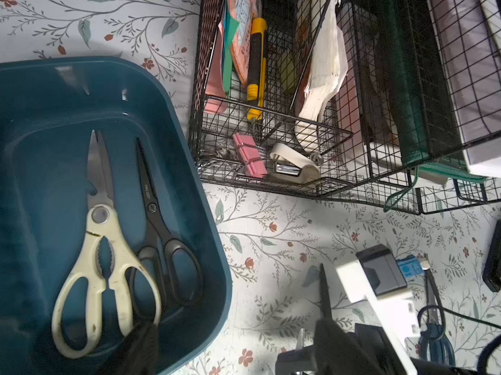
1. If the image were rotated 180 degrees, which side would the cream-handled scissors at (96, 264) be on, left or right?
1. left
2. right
2. right
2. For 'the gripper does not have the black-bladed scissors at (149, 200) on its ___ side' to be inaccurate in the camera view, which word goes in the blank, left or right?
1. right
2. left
2. left
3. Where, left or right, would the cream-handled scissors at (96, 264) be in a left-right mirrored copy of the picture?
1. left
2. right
2. right
